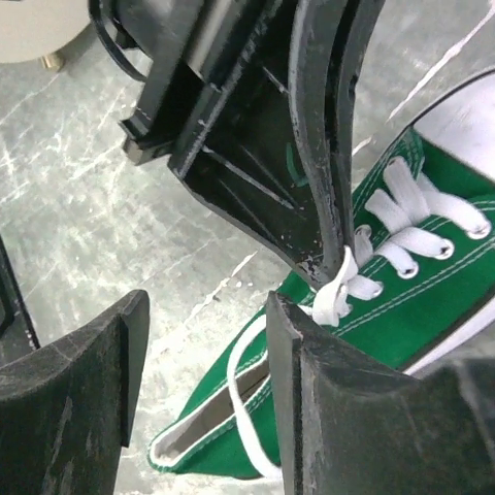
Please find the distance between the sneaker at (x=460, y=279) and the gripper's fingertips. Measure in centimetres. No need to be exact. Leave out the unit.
12
